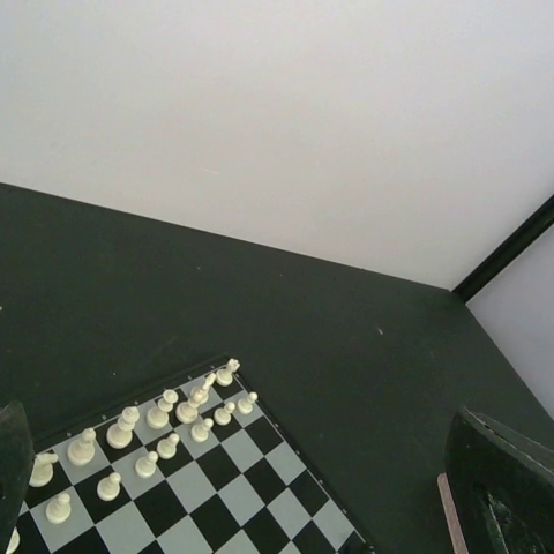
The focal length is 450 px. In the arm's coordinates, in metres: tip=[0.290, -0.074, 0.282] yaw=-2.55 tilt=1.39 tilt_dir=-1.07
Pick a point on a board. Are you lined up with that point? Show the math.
Board: at (239, 491)
Where the gripper would land if lowered straight down: below the image
Gap right in the image ≈ 0.123 m
Gap up in the image ≈ 0.136 m
Image right, in the arm's axes = (cos(yaw), sin(yaw)) = (cos(-2.55), sin(-2.55)) = (-0.830, -0.558)
Image up, in the arm's axes = (-sin(yaw), cos(yaw)) = (0.558, -0.830)
Move = gap right × image right + gap up × image up = 0.123 × (-0.830, -0.558) + 0.136 × (0.558, -0.830) = (-0.026, -0.182) m
New position = tip + move = (0.290, -0.074) + (-0.026, -0.182) = (0.264, -0.256) m
Distance to move = √((-0.026)² + (-0.182)²) = 0.184 m
Lined up (within 0.02 m)? 0.184 ≥ 0.02, so no
